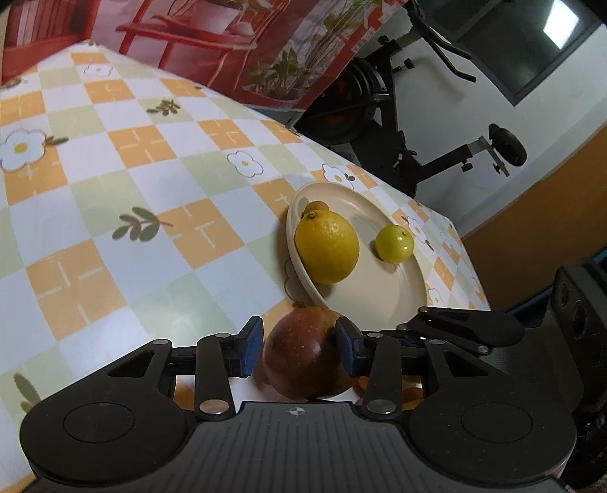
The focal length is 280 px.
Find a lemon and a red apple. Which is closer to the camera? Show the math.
Lemon: at (325, 238), depth ≈ 21.4 cm
Red apple: at (300, 357), depth ≈ 14.5 cm
Compare the depths: 14.5 < 21.4
Closer: red apple
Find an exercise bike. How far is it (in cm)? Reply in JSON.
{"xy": [342, 115], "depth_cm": 122.2}
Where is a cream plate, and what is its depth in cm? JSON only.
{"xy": [382, 295], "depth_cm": 30.2}
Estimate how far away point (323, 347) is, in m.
0.145
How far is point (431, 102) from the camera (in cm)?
118.9
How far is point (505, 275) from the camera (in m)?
0.774
